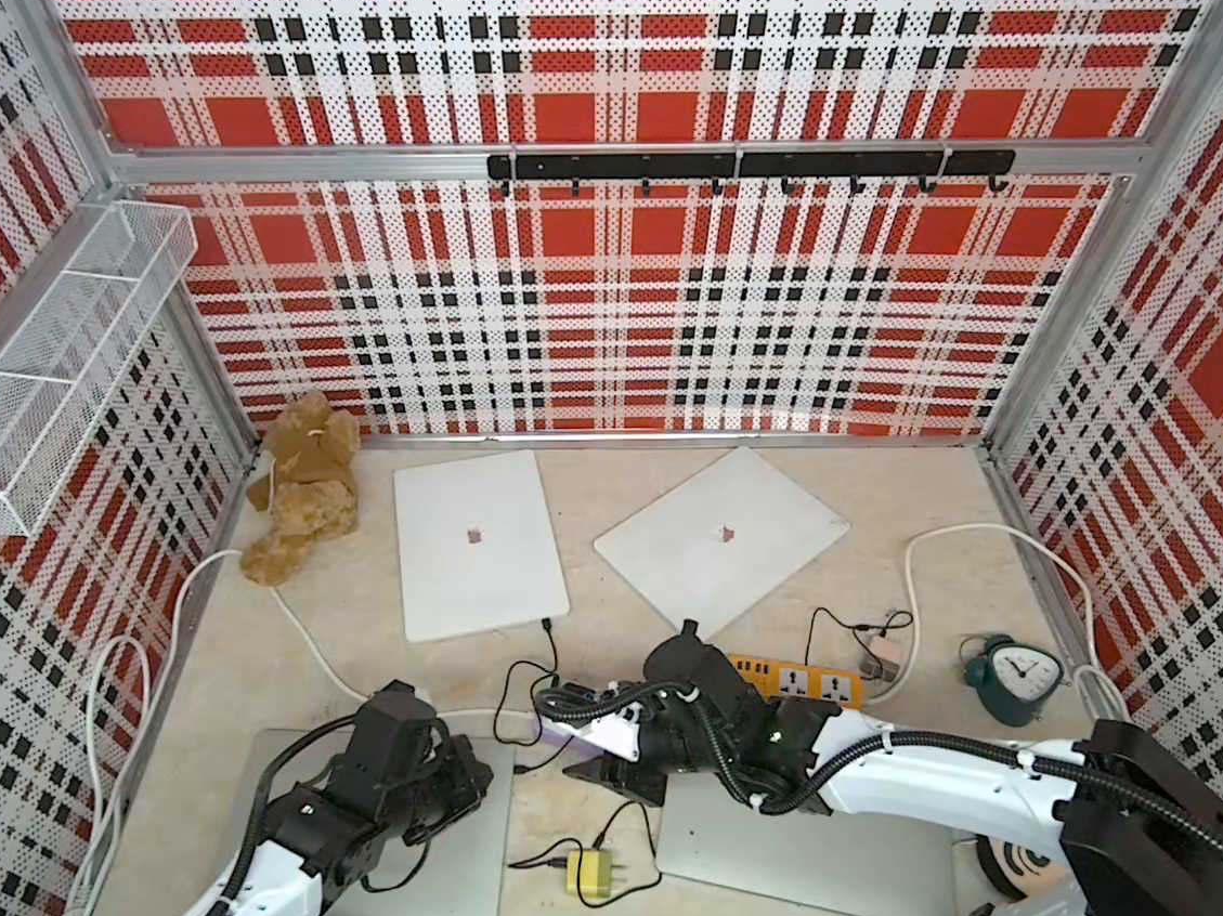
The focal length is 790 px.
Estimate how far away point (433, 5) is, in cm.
80.0
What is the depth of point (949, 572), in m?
1.079
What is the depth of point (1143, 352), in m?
0.948
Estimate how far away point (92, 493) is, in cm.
91.5
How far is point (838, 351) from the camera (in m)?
1.181
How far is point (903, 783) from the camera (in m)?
0.534
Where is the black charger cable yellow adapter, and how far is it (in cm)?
(589, 873), 80.9 cm
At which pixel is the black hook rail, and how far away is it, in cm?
(719, 167), 89.6 cm
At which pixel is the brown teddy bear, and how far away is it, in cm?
(309, 491), 97.1 cm
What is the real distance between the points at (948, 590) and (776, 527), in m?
0.239
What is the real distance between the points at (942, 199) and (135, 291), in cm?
92.6
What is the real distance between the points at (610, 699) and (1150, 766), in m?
0.433
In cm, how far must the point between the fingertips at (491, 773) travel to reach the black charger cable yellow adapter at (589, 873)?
14.2
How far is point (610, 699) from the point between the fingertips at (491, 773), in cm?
17.5
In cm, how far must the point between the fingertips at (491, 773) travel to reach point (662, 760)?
22.6
